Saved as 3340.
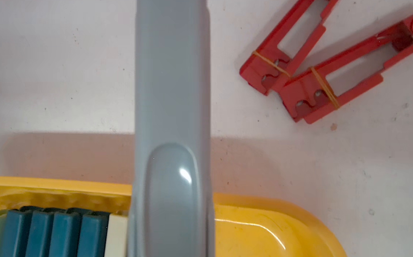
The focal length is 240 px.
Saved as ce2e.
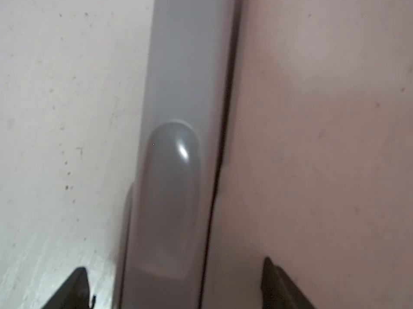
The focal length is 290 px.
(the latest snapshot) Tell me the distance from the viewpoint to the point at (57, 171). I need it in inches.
4.6
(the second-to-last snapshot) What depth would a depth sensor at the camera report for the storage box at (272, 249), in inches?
9.2
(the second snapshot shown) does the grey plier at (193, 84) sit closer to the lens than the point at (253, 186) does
yes
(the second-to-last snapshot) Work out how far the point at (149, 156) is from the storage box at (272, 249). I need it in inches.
8.0
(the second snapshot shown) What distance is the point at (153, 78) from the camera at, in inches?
3.0
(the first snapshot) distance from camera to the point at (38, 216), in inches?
8.8
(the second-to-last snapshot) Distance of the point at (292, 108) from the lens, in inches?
10.1
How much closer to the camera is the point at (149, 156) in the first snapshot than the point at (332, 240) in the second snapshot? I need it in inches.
1.3
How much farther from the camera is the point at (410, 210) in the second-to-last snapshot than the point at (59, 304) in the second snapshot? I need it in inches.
6.5
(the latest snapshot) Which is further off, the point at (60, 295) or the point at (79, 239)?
point at (79, 239)
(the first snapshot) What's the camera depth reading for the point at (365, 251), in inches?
9.4
